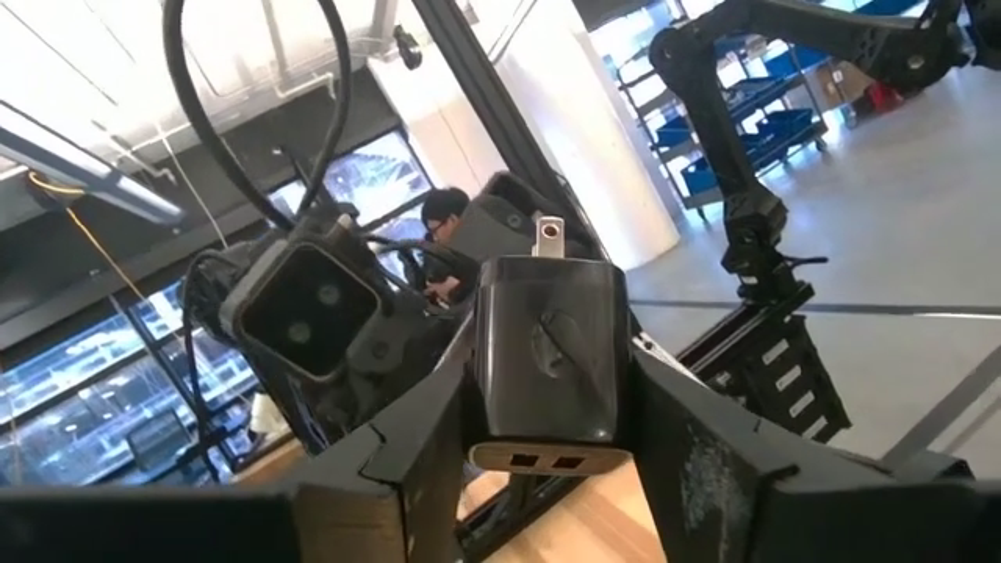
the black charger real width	2.8cm.
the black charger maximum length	5.4cm.
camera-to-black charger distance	9.1cm.
